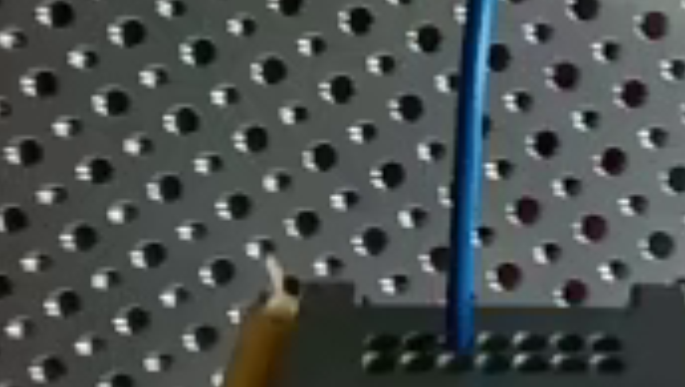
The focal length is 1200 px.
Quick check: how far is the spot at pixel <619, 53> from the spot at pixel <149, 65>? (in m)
0.132
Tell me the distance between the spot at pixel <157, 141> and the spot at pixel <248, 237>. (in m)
0.037
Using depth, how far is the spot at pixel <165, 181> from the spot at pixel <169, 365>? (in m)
0.054
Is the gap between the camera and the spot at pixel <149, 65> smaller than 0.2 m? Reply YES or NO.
NO
